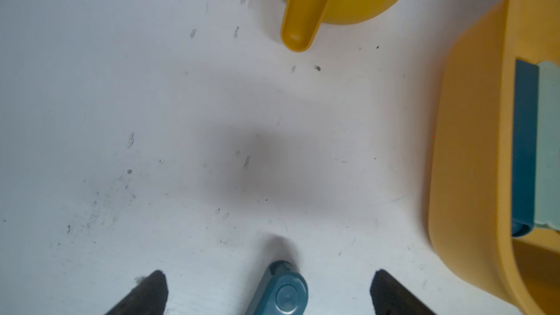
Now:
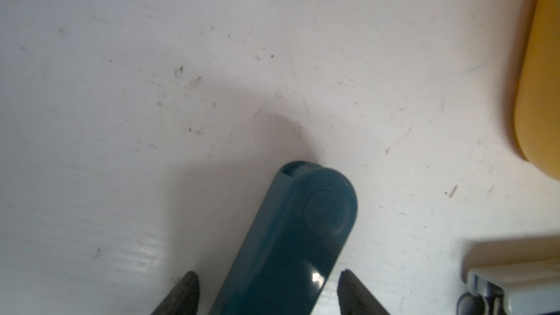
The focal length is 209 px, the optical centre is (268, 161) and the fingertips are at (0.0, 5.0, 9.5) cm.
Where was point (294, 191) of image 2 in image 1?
[272, 284]
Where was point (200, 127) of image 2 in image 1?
[226, 240]
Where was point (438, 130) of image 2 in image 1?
[375, 240]
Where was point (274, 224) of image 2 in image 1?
[260, 303]
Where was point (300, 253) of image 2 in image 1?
out of view
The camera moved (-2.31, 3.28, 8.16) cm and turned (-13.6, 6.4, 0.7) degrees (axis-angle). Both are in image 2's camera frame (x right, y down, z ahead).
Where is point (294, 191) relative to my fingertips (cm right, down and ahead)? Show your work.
Same point in image 1: (272, 284)
Lens distortion: small
Corrected for the turn = (272, 284) rotated by (13.6, -6.4, -0.7) degrees = (250, 225)
Disparity in x = 250 - 294 = -44 px
Pixels from centre = 250 - 268 = -18 px
Depth = (focal length · move right - pixels from centre · move ahead) / disparity = (209 · (-2.31) - (-18) · 8.16) / (-44) = (-482.79 - (-146.88)) / (-44) = -335.91 / (-44) = 7.6 cm
Right of the camera = (x - centre x) · depth / focal length = (294 - 268) · 7.6 / 209 = 0.9 cm
Down from the camera = (y - centre y) · depth / focal length = (191 - 161) · 7.6 / 209 = 1.1 cm
Offset = (right, down, depth) - fingertips = (0.9, 1.1, 7.6) - (0.0, 5.0, 9.5) = (0.9, -3.9, -1.9) cm
Between the fingers? no
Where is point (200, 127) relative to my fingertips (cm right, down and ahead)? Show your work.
Same point in image 1: (226, 240)
Lens distortion: small, but non-square pixels can throw off triangulation
Depth by eye ≈ 9.1 cm
Right of the camera = (x - centre x) · depth / focal length = (200 - 268) · 9.1 / 209 = -3.0 cm
Down from the camera = (y - centre y) · depth / focal length = (127 - 161) · 9.1 / 209 = -1.5 cm
Offset = (right, down, depth) - fingertips = (-3.0, -1.5, 9.1) - (0.0, 5.0, 9.5) = (-3.0, -6.5, -0.4) cm
Between the fingers? no
